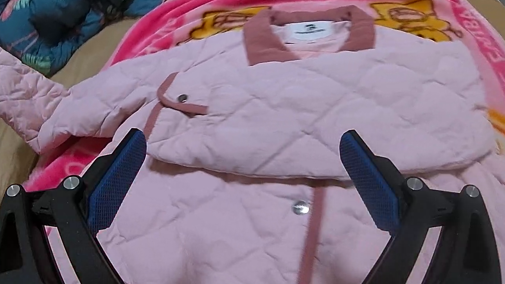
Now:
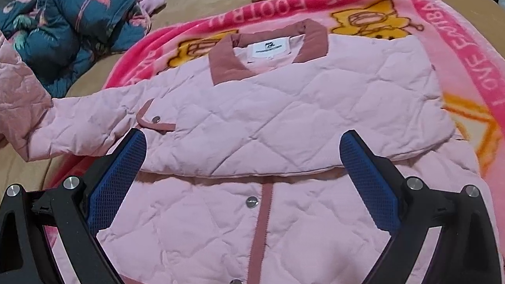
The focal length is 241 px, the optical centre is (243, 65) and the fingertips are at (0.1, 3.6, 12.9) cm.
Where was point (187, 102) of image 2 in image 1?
[221, 81]
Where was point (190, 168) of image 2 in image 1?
[228, 163]
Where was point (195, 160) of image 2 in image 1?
[236, 155]
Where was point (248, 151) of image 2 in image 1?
[301, 149]
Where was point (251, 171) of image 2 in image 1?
[305, 173]
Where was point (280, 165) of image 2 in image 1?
[338, 167]
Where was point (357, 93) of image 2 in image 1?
[414, 93]
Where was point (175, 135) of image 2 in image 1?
[208, 120]
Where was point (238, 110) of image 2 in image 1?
[286, 97]
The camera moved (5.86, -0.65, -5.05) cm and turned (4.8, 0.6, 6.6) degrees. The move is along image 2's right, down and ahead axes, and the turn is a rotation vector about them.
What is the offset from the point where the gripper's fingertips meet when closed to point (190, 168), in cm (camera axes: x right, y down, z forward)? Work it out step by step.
Same point in image 1: (228, 163)
Lens distortion: too large to triangulate
Depth by eye ~ 26.7 cm
Right of the camera ~ -6.4 cm
Down from the camera ~ 12.4 cm
From the fingertips = (right, down, depth) - fingertips = (-6.4, 12.4, 26.7) - (0.1, 3.6, 12.9) = (-6.5, 8.8, 13.8) cm
If I closed now, would that point be between the fingertips? no
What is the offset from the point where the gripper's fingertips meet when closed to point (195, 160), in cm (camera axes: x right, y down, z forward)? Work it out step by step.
Same point in image 1: (236, 155)
Lens distortion: too large to triangulate
Depth by eye ~ 26.8 cm
Right of the camera ~ -5.7 cm
Down from the camera ~ 11.4 cm
From the fingertips = (right, down, depth) - fingertips = (-5.7, 11.4, 26.8) - (0.1, 3.6, 12.9) = (-5.8, 7.8, 13.9) cm
If I closed now, would that point be between the fingertips? no
